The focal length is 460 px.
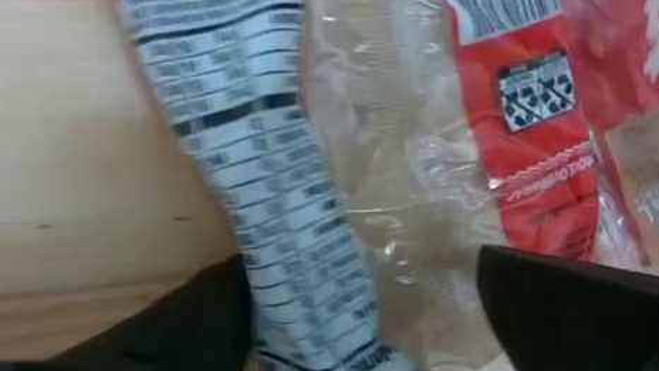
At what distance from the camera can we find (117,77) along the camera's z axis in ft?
0.31

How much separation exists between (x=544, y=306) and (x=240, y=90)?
0.07 m

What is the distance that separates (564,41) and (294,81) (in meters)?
0.09

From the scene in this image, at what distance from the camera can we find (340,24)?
11.7 centimetres

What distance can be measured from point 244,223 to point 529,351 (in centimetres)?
6.1

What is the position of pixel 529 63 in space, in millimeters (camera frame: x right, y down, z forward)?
(58, -36, 135)

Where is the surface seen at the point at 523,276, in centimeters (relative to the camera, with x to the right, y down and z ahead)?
(3.5, 1.7, 8.5)

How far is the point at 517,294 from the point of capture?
8.6cm

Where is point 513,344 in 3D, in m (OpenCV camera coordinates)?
(0.035, 0.031, 0.089)

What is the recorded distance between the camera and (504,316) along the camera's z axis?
0.09 metres

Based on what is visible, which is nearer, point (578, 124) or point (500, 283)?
point (500, 283)

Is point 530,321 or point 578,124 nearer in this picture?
point 530,321

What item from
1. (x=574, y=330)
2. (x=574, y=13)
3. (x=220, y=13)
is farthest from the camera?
(x=574, y=13)

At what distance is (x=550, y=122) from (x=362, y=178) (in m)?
0.06

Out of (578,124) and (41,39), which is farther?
(578,124)

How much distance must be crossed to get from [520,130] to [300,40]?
70mm

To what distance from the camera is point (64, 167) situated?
0.296 ft

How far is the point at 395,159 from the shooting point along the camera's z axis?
12.2cm

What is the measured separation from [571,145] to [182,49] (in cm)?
11.5

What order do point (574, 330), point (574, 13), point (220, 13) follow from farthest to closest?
point (574, 13) > point (220, 13) > point (574, 330)

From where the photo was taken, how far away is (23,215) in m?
0.09

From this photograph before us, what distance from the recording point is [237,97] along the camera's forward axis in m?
0.10

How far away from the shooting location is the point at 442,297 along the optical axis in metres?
0.12
